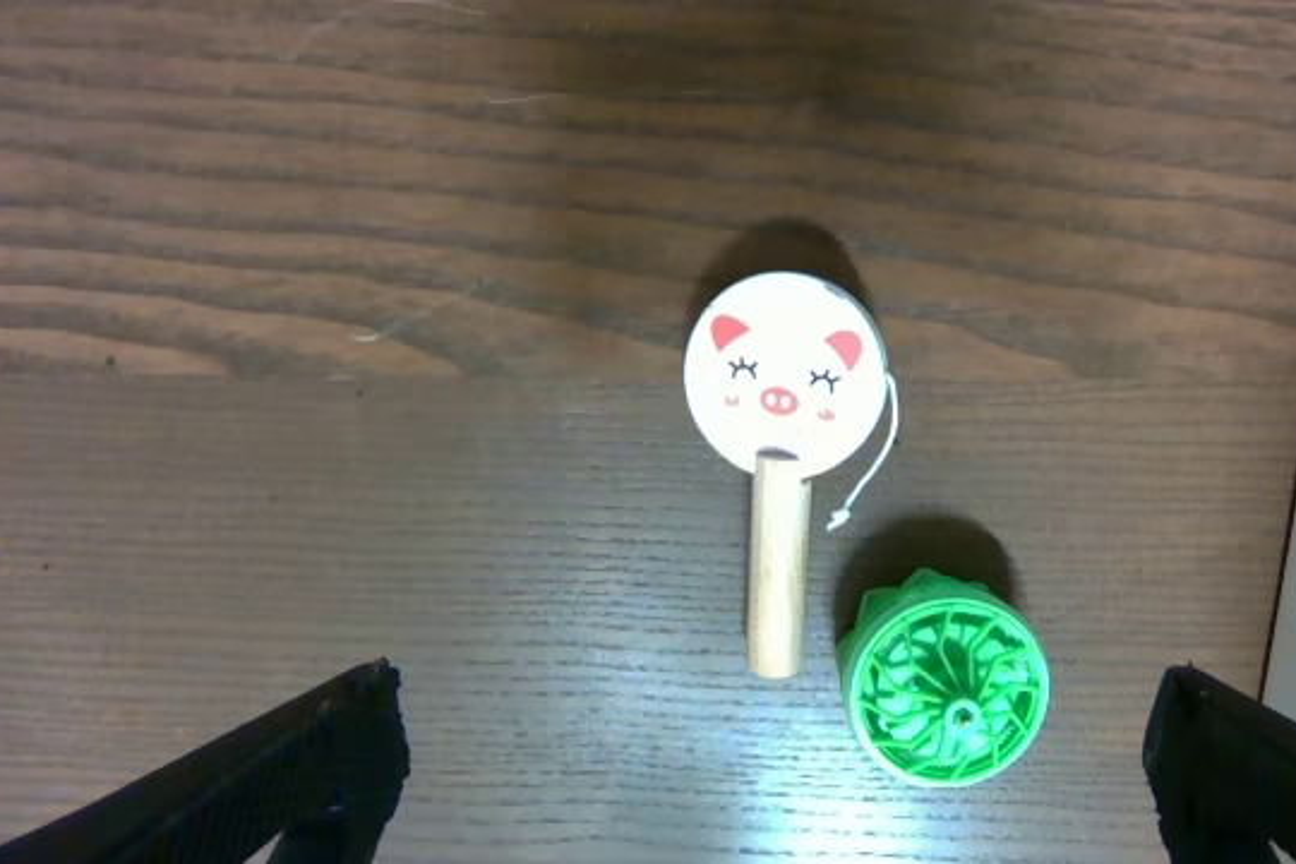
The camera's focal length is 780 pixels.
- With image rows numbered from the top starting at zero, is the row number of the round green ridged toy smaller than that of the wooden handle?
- no
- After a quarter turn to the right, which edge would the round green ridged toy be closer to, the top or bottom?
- bottom
